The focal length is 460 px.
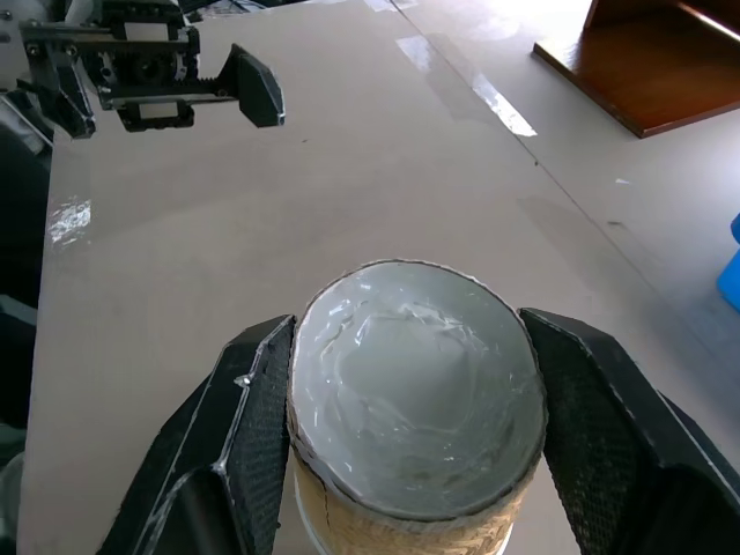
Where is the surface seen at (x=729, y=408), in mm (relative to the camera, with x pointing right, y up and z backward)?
(205, -73, -253)

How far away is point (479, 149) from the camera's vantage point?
0.390m

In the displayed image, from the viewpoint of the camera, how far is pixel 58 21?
21.3 cm

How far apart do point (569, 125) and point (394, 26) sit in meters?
0.247

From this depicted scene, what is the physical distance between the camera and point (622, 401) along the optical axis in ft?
0.208

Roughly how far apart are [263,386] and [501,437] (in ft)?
0.143

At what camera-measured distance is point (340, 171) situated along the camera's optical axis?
0.382m

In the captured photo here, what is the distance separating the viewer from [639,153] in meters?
0.372

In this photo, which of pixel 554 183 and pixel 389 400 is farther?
pixel 554 183

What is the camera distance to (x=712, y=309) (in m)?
0.288

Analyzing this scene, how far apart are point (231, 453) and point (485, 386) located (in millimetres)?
51

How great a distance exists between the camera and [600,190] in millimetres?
353

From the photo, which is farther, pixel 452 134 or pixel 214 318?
pixel 452 134

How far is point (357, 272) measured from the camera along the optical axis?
0.347ft

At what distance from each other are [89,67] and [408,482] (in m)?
0.246

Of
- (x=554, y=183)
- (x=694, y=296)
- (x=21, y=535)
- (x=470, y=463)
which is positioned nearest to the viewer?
(x=470, y=463)

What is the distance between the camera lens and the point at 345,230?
0.345m

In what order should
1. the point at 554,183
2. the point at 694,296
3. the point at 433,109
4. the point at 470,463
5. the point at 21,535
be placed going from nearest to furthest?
1. the point at 470,463
2. the point at 21,535
3. the point at 694,296
4. the point at 554,183
5. the point at 433,109

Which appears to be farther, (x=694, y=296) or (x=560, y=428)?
(x=694, y=296)

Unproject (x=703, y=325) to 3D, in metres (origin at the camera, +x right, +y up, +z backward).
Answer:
(0.213, -0.030, -0.282)

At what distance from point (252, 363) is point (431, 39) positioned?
513 mm

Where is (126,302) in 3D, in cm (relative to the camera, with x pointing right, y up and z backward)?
(-16.8, -1.7, -32.0)

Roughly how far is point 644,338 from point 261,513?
0.282 metres
